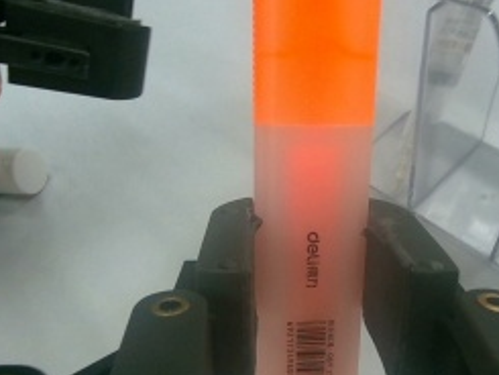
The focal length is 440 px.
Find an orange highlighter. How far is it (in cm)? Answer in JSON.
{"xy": [314, 31], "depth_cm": 7.8}
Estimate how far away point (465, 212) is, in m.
0.17
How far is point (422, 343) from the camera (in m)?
0.07
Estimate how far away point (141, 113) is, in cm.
27.9
